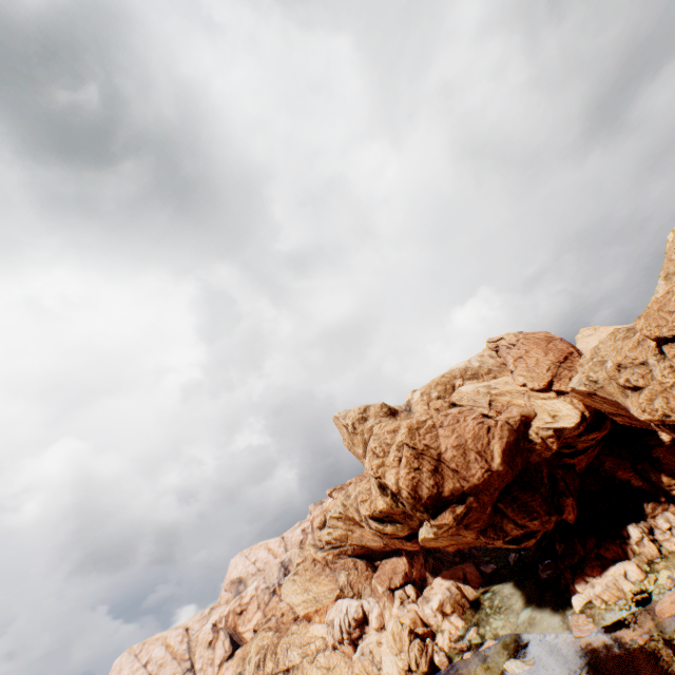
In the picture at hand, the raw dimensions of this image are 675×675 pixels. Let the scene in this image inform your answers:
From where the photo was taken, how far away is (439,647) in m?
58.2

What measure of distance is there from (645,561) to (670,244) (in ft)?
147

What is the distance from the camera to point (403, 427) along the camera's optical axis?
169 ft

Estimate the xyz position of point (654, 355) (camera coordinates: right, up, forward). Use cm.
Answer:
(2871, -167, 3058)

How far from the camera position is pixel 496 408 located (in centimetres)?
5431

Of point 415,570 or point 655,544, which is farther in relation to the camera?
point 415,570

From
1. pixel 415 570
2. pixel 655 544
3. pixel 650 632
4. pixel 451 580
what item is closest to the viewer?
pixel 650 632

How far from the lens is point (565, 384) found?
5250cm

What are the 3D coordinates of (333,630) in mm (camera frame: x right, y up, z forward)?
(-829, -65744, 75812)

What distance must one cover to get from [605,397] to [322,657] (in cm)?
7937

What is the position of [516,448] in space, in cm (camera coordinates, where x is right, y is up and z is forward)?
(2602, -1620, 4912)

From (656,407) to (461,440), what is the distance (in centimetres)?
2300

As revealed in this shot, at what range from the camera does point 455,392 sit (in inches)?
2398

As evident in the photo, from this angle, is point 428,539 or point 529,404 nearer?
point 529,404

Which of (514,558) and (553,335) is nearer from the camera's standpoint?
(553,335)

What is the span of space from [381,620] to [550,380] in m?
58.5

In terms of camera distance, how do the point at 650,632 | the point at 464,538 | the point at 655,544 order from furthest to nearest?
the point at 464,538 → the point at 655,544 → the point at 650,632

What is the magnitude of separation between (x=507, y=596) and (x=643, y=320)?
59.9 meters

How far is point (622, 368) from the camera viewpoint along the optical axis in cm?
3497

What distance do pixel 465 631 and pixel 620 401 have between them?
5175cm

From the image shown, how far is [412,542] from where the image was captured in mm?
72562

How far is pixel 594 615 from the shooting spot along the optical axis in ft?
150

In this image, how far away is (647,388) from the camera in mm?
30984
